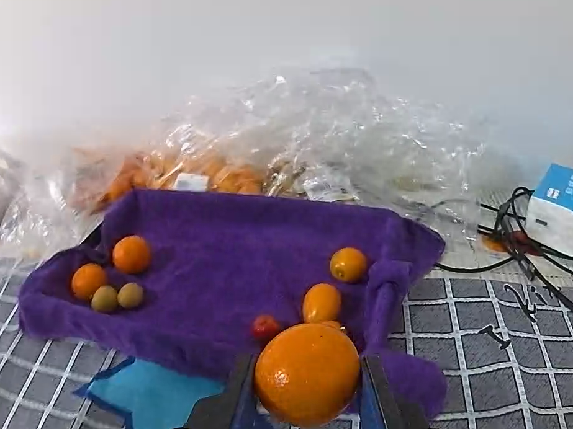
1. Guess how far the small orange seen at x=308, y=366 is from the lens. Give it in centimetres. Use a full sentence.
The estimated depth of the small orange seen at x=308, y=366 from the camera is 10.5 centimeters.
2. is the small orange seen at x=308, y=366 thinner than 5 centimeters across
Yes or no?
Yes.
